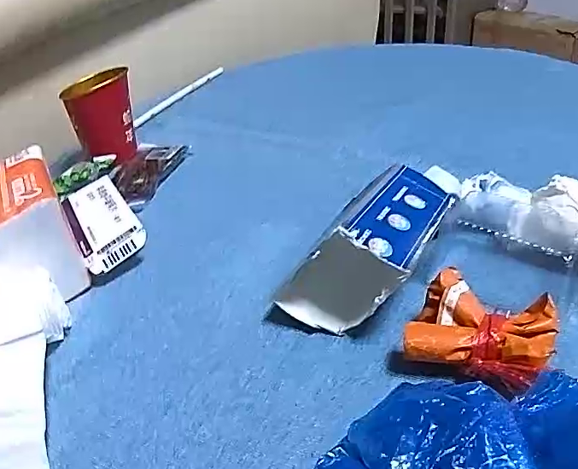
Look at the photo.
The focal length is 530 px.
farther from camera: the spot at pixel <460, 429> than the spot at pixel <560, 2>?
No

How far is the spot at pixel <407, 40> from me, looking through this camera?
About 204.0 cm

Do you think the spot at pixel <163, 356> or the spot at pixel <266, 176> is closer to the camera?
The spot at pixel <163, 356>

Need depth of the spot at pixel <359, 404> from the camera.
About 21.5 cm

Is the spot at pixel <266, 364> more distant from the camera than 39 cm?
No

